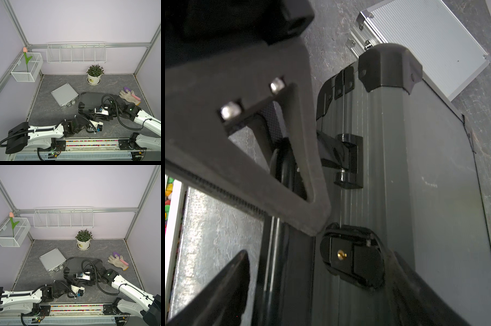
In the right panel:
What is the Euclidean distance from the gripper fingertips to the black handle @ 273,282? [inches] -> around 0.9 in
